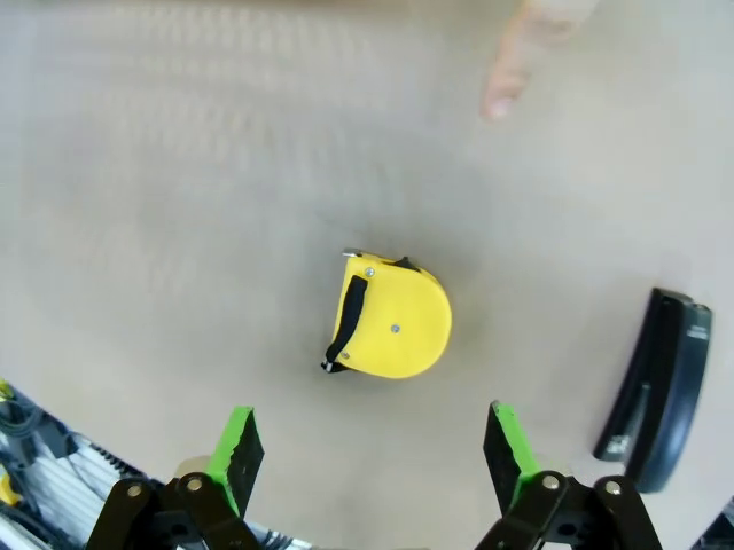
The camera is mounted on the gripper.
Question: What's the camera depth reading for the tape measure at <391, 321>?
Answer: roughly 7.8 inches

Question: So how far is the tape measure at <391, 321> from the spot at pixel <483, 493>?
Answer: roughly 5.8 inches

Question: Work out how far the spot at pixel <579, 502> is from the camera's viewpoint.
Answer: roughly 3.3 inches

Question: Estimate the distance from the camera to the spot at pixel <436, 103>.
Answer: roughly 7.8 inches

Question: Using depth, how far is the spot at pixel <625, 376> from the spot at pixel <697, 76>?
Answer: roughly 7.8 inches

